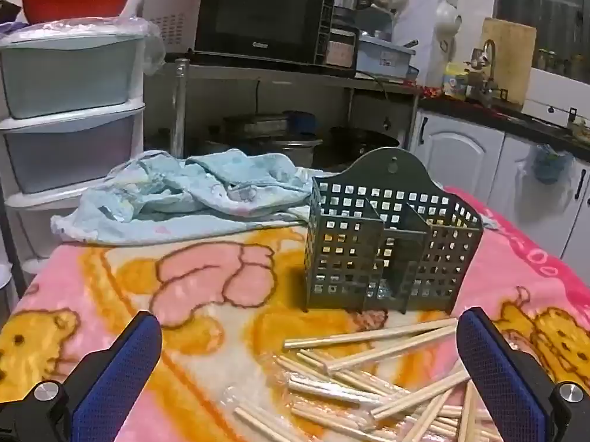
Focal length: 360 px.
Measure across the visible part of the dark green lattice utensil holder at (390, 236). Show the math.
Actual span ≈ 17.7 cm
Edge pixels: (391, 310), (396, 148)
Span in pixels = √((396 − 391)² + (310 − 148)²) = 162 px
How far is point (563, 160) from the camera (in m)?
1.139
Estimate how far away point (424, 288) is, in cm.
37.3
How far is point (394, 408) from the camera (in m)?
0.234
